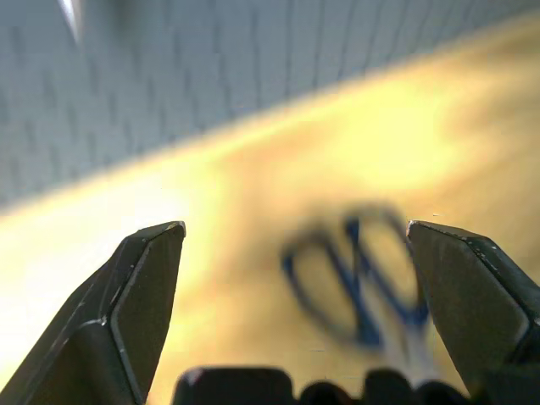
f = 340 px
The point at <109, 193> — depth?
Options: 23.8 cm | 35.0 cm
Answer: 23.8 cm
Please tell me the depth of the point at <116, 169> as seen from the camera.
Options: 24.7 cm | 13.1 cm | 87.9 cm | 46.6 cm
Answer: 24.7 cm
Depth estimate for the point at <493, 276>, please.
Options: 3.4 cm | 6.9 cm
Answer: 6.9 cm
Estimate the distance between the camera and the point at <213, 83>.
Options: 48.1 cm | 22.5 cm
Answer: 22.5 cm
